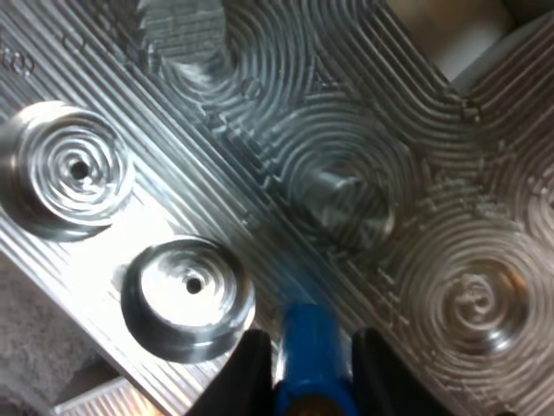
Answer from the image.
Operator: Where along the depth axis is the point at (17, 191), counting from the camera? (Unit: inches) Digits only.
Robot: 6.2
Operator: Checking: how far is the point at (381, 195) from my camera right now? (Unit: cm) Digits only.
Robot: 12.1
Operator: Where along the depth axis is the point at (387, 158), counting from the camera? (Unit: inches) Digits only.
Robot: 6.2
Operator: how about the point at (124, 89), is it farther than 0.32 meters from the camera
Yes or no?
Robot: No
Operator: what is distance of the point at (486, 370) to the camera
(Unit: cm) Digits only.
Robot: 17.2
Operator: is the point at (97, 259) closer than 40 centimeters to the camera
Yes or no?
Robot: Yes
